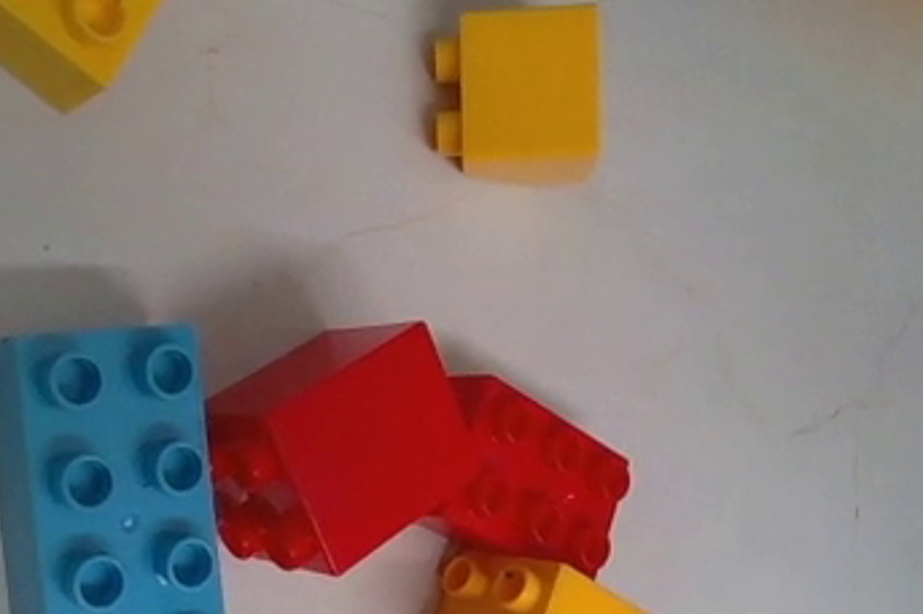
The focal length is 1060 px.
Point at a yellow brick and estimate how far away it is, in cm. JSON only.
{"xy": [518, 65], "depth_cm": 22.0}
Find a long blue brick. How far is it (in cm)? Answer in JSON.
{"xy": [100, 451], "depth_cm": 16.9}
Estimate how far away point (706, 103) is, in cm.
28.9
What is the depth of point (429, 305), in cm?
23.3
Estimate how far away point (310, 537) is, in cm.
18.2
